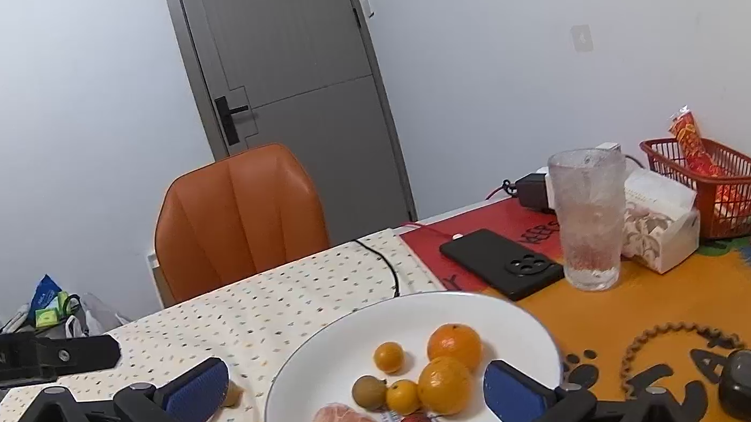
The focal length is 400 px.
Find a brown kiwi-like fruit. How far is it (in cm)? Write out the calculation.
Pixel: (368, 391)
Edge pixels: (351, 392), (385, 394)
Size in the image = √((385 − 351)² + (394 − 392)²) = 34 px
Physical size ≈ 2.5 cm
Distance from the camera = focal length × physical size / size in the image = 400 × 2.5 / 34 = 29.4 cm
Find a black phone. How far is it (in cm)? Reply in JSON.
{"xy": [501, 262], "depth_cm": 42.7}
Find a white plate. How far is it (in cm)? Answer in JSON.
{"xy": [514, 326], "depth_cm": 28.4}
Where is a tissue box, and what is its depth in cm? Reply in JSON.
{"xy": [659, 230], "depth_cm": 30.8}
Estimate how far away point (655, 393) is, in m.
0.073
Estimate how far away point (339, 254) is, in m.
0.600
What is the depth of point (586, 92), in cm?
65.8
